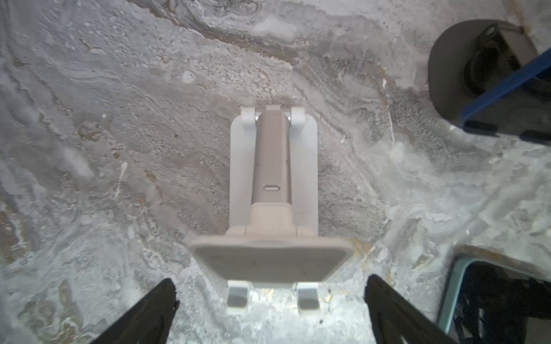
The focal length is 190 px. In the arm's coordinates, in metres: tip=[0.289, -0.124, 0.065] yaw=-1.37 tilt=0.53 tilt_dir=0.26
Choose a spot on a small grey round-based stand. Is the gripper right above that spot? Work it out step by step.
Small grey round-based stand: at (270, 251)
Going straight down, the gripper lands at: (270, 252)
Offset right in the picture ~ 0.002 m
Offset up in the picture ~ 0.023 m
Picture right, in the arm's axes = (cos(yaw), sin(yaw)) = (cos(-1.37), sin(-1.37)) = (0.199, -0.980)
Picture up, in the arm's axes = (-sin(yaw), cos(yaw)) = (0.980, 0.199)
Move = offset right * picture right + offset up * picture up = 0.002 * (0.199, -0.980) + 0.023 * (0.980, 0.199) = (0.023, 0.003) m
New position = tip + move = (0.289, -0.124) + (0.023, 0.003) = (0.312, -0.121) m
Length of the move = sqrt(0.023**2 + 0.003**2) = 0.023 m
Lined up (within 0.02 m)? 0.023 >= 0.02, so no
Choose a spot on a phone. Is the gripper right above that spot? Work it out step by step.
Phone: at (496, 305)
Going straight down, the gripper lands at: (270, 252)
Offset right in the picture ~ 0.159 m
Offset up in the picture ~ -0.029 m
Picture right, in the arm's axes = (cos(yaw), sin(yaw)) = (cos(-1.37), sin(-1.37)) = (0.199, -0.980)
Picture up, in the arm's axes = (-sin(yaw), cos(yaw)) = (0.980, 0.199)
Move = offset right * picture right + offset up * picture up = 0.159 * (0.199, -0.980) + (-0.029) * (0.980, 0.199) = (0.003, -0.162) m
New position = tip + move = (0.289, -0.124) + (0.003, -0.162) = (0.292, -0.286) m
Length of the move = sqrt(0.003**2 + (-0.162)**2) = 0.162 m
Lined up (within 0.02 m)? 0.162 >= 0.02, so no
